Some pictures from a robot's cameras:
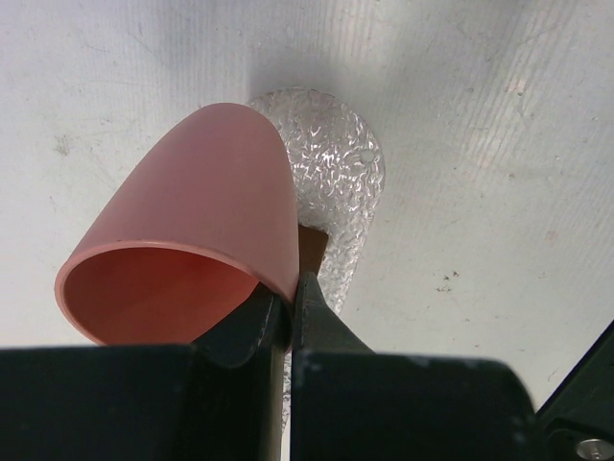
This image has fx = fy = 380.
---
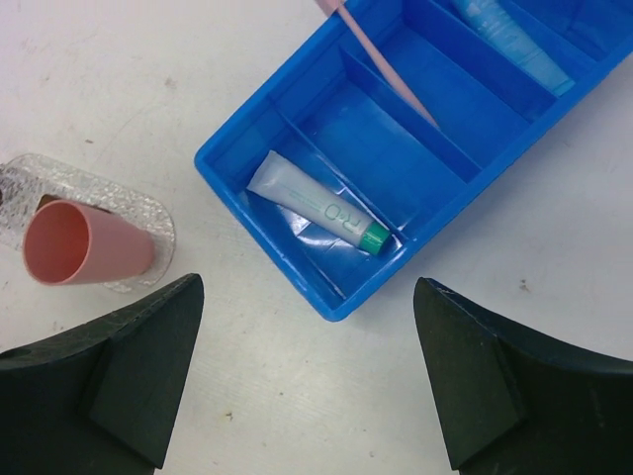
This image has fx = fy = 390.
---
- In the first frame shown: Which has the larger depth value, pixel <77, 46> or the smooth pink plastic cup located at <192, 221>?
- pixel <77, 46>
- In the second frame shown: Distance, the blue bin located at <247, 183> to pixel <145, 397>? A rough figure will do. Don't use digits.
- three hundred thirty-eight millimetres
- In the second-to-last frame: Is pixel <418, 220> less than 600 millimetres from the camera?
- yes
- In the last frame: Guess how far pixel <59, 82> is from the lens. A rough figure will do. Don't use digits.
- five hundred sixteen millimetres
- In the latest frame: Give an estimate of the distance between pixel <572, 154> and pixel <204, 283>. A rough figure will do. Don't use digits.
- three hundred eighty-four millimetres
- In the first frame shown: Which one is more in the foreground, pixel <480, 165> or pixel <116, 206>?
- pixel <116, 206>
